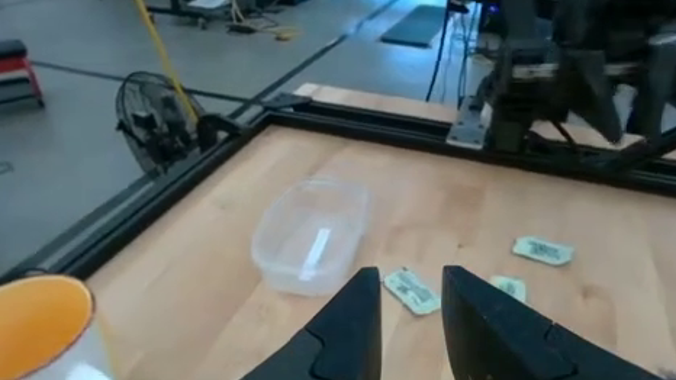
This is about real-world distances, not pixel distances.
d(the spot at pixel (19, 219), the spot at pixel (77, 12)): 12 ft
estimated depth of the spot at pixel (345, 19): 15 ft
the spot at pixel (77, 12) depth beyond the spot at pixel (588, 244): 14 ft
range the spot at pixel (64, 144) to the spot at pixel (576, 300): 9 ft
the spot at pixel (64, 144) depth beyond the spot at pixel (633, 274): 7 ft
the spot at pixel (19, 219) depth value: 6 ft
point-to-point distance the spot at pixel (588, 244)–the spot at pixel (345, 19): 14 ft
